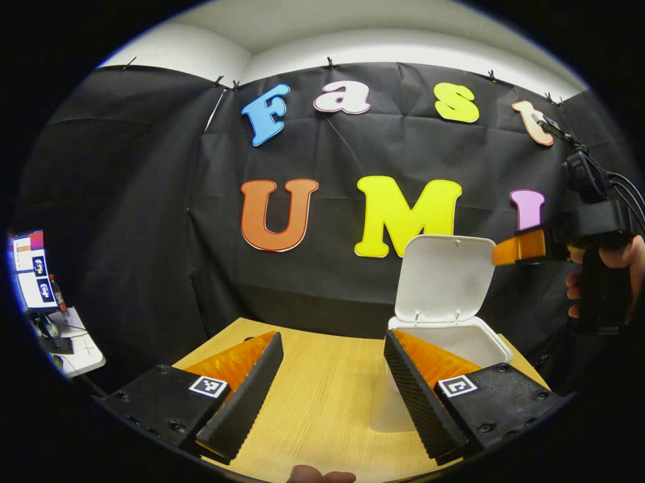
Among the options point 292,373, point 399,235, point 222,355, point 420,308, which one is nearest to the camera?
point 222,355

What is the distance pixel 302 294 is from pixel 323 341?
0.654ft

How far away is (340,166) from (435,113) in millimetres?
449

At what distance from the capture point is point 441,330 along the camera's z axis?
0.330 m

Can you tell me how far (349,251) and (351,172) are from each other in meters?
0.300

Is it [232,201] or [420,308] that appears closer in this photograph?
[420,308]

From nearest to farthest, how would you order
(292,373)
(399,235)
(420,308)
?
(420,308)
(292,373)
(399,235)

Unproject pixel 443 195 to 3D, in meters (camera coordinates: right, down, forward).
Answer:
(0.388, -0.173, 0.605)

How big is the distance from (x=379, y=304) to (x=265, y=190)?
1.959ft

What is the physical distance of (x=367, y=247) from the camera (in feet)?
2.191

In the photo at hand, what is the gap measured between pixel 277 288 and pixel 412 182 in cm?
61.7

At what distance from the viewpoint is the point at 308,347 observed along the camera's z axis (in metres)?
0.609

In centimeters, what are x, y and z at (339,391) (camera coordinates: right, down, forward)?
(3.4, 42.5, 41.3)

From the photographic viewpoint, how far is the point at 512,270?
50.2cm

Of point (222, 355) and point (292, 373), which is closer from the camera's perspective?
point (222, 355)

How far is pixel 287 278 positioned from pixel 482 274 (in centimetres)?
58.9

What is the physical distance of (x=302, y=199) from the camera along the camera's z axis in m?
0.720

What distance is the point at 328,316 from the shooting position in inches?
27.38

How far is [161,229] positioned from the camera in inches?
25.67

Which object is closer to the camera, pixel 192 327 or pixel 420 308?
pixel 420 308

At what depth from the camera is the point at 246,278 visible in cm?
76.2

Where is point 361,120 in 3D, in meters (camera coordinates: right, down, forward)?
(0.130, -0.499, 0.655)

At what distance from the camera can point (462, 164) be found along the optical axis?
0.584 meters
